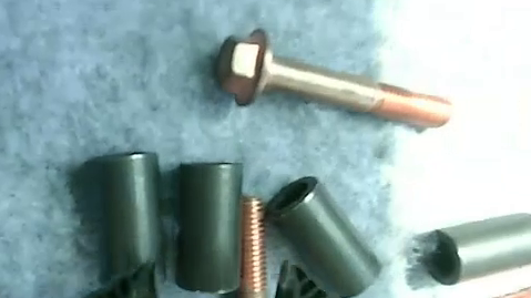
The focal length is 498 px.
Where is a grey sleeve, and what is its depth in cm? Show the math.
Location: (480, 246)
Endpoints: (476, 221), (488, 273)
Apparent span = sqrt((488 - 476)**2 + (273 - 221)**2) = 53 px
Real span ~ 1.6 cm
Distance from the camera = focal length * real span / apparent span = 498 * 1.6 / 53 = 15.0 cm
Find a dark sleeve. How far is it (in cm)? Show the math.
Location: (207, 226)
Endpoints: (207, 291), (210, 163)
Apparent span = sqrt((210 - 207)**2 + (291 - 163)**2) = 128 px
Real span ~ 3.4 cm
Distance from the camera = focal length * real span / apparent span = 498 * 3.4 / 128 = 13.2 cm
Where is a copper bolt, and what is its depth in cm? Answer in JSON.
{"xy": [252, 296], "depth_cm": 14.1}
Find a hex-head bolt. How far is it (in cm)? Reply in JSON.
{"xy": [325, 91], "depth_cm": 13.7}
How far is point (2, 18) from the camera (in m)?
0.125
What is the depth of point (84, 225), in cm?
13.5
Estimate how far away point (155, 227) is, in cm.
12.8
